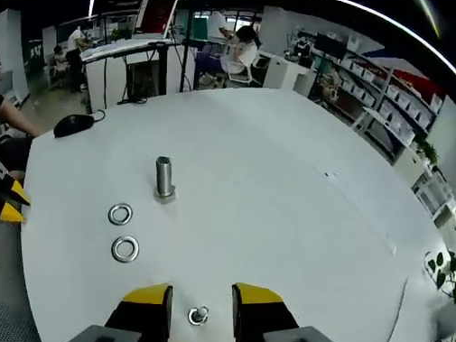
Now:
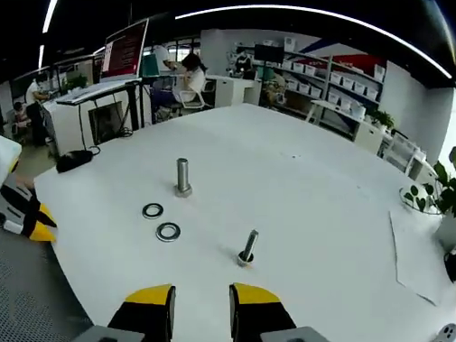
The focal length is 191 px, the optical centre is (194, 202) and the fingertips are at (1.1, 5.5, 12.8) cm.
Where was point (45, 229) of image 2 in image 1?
[14, 211]
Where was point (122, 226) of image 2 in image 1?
[84, 224]
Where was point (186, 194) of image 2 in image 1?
[166, 200]
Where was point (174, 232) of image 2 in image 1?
[131, 252]
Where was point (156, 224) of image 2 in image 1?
[117, 234]
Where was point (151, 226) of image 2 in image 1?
[111, 234]
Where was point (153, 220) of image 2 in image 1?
[116, 227]
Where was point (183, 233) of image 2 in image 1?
[140, 254]
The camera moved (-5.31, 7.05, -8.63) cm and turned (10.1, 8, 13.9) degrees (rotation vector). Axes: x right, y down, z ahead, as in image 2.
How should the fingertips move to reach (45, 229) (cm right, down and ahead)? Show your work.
Same point in image 1: (14, 211)
Lens distortion: too large to triangulate
Depth by eye: about 22.8 cm
Right of the camera: about -23.1 cm
Down from the camera: about 4.3 cm
From the fingertips = (right, down, depth) - fingertips = (-23.1, 4.3, 22.8) - (1.1, 5.5, 12.8) = (-24.2, -1.2, 10.0) cm
Between the fingers? no
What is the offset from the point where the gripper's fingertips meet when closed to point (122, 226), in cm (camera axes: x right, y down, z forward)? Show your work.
Same point in image 1: (84, 224)
Lens distortion: too large to triangulate
Depth by eye: about 28.6 cm
Right of the camera: about -11.4 cm
Down from the camera: about 3.8 cm
From the fingertips = (right, down, depth) - fingertips = (-11.4, 3.8, 28.6) - (1.1, 5.5, 12.8) = (-12.5, -1.7, 15.8) cm
Between the fingers? no
